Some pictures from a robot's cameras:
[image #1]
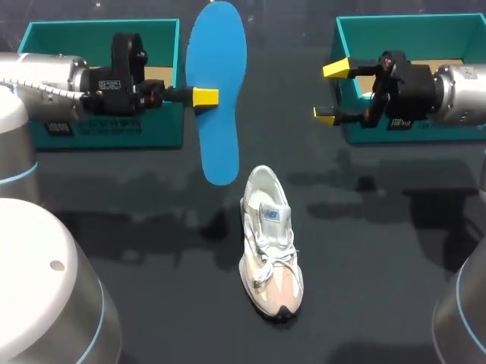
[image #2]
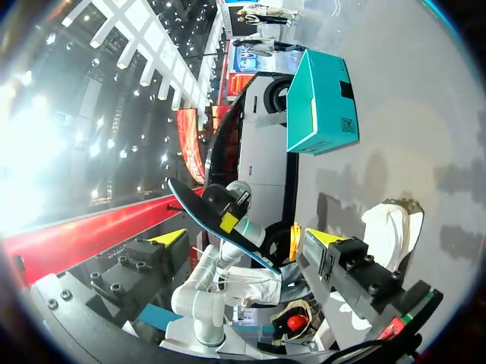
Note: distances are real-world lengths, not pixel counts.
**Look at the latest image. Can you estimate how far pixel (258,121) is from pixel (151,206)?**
Around 6.48 m.

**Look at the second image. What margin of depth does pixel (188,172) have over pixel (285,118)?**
Around 6.55 m.

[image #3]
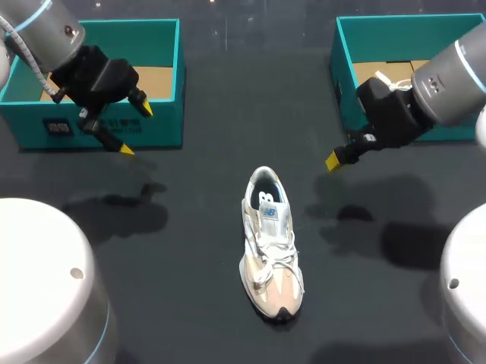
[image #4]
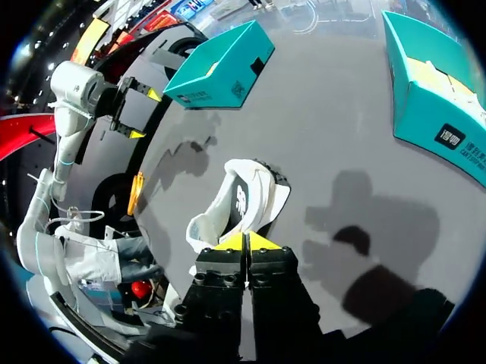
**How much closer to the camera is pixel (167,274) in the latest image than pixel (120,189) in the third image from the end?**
4.17 m.

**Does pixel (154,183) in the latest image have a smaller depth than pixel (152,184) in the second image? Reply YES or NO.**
YES.

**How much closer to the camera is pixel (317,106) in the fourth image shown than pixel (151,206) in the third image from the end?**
5.46 m.

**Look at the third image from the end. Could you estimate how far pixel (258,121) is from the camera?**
Around 0.87 m.

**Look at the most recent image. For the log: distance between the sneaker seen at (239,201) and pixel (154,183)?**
Around 0.54 m.

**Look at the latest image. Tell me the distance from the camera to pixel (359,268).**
Around 0.18 m.

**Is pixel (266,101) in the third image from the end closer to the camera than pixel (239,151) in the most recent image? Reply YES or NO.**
NO.

